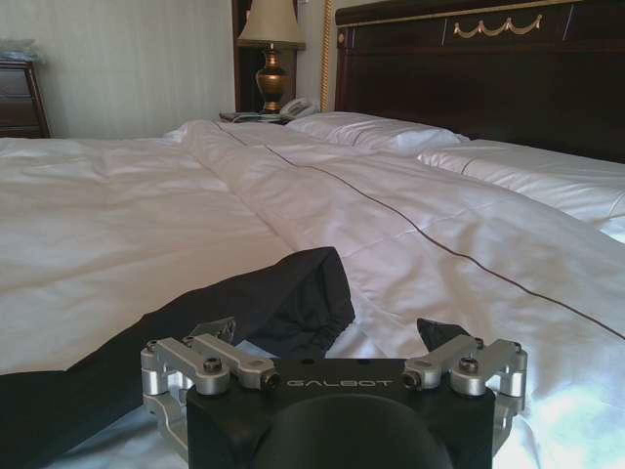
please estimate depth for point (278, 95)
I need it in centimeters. 256.0 cm
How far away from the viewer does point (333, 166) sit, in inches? 36.5 in
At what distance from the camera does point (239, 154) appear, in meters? 1.072 m
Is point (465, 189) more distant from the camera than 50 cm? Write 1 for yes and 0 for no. 1
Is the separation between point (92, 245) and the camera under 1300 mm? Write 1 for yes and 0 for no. 1
